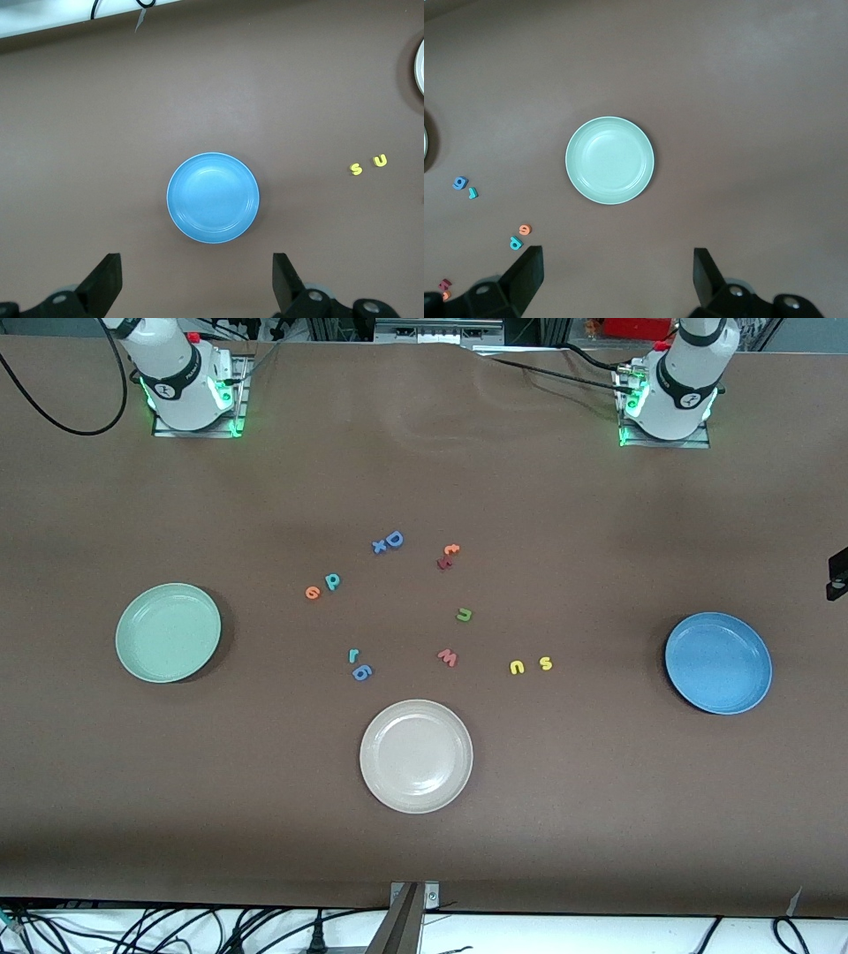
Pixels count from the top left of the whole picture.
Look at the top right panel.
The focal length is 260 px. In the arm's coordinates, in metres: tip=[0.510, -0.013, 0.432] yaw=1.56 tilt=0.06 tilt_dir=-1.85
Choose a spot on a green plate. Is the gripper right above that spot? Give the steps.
Green plate: pixel (610, 161)
Where the gripper would land: (641, 166)
Offset right in the image ≈ -0.071 m
Offset up in the image ≈ 0.013 m
Image right, in the arm's axes = (cos(yaw), sin(yaw)) = (cos(1.56), sin(1.56)) = (0.011, 1.000)
Image up, in the arm's axes = (-sin(yaw), cos(yaw)) = (-1.000, 0.011)
Move = offset right × image right + offset up × image up = -0.071 × (0.011, 1.000) + 0.013 × (-1.000, 0.011) = (-0.014, -0.071) m
Goal = tip + move = (0.510, -0.013) + (-0.014, -0.071) = (0.496, -0.084) m
Length of the move = √((-0.014)² + (-0.071)²) = 0.072 m
Lined up (within 0.02 m)? 0.072 ≥ 0.02, so no
